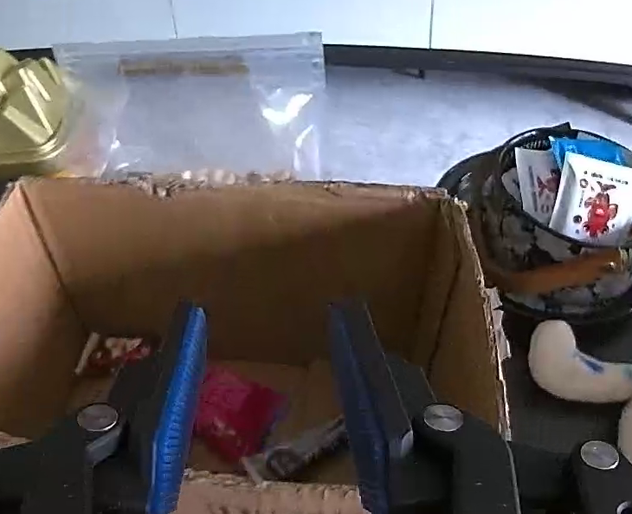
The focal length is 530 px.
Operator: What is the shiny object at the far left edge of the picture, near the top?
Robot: It is a gold-coloured object with a faceted, raised top, only partly in view.
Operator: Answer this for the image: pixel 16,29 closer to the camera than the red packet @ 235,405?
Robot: no
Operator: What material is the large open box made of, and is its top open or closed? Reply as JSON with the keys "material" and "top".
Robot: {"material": "cardboard", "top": "open"}
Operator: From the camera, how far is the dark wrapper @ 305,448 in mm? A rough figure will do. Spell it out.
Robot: three hundred millimetres
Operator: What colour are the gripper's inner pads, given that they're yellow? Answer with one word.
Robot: Blue
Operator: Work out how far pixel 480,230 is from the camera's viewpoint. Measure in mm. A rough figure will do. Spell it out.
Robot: four hundred millimetres
